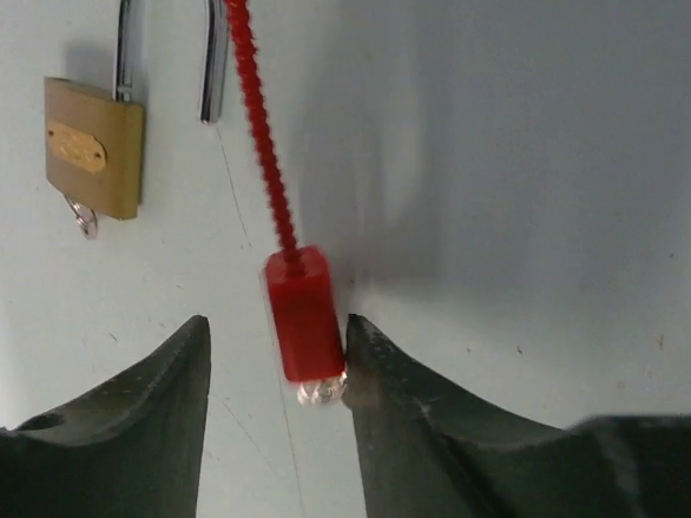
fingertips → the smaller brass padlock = 127 millimetres
